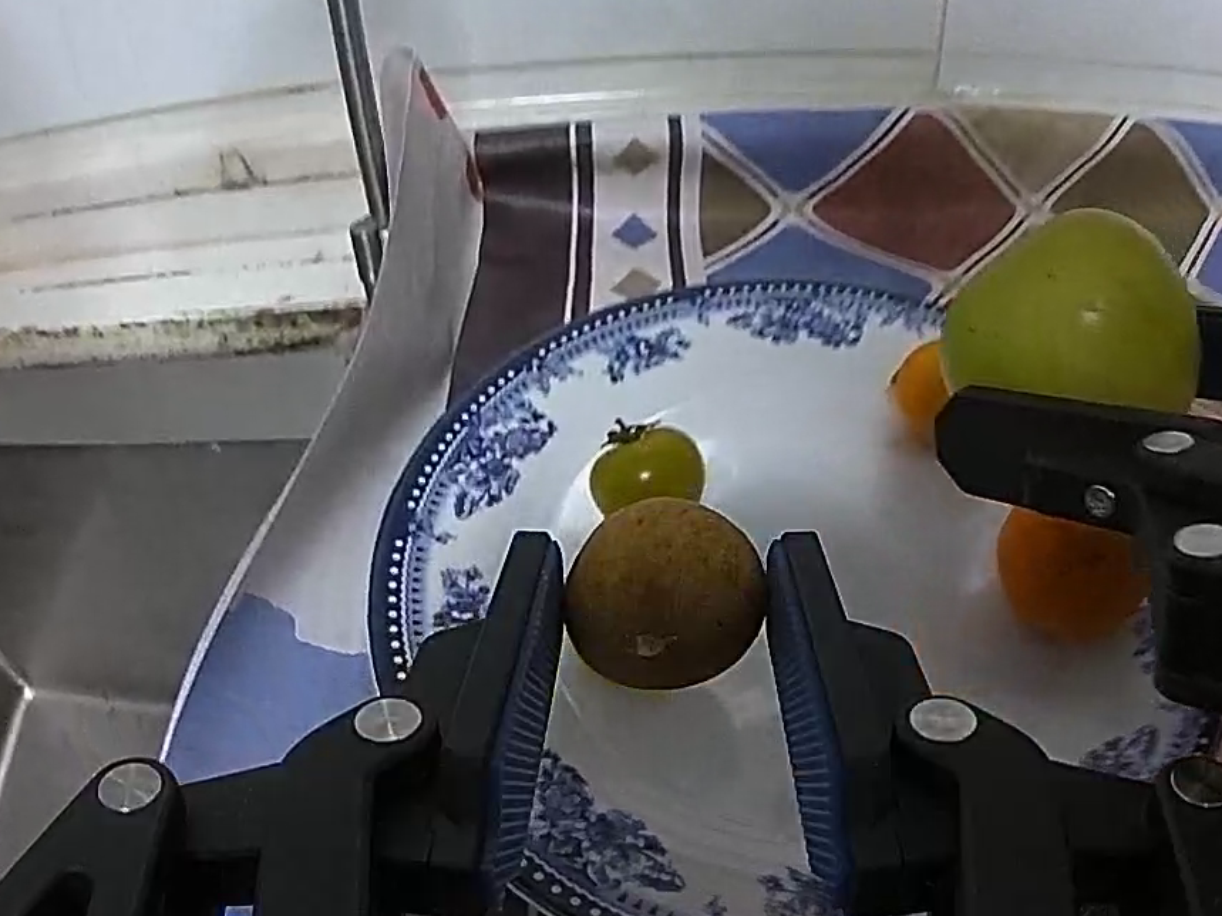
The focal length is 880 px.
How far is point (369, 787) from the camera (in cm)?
6.7
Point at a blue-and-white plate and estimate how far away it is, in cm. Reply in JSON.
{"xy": [669, 848], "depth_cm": 15.0}
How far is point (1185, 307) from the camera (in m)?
0.135
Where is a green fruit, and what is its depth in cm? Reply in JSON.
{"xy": [1080, 309], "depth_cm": 13.1}
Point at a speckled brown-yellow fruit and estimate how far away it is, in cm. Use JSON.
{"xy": [669, 590], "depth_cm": 11.2}
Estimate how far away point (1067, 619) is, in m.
0.177
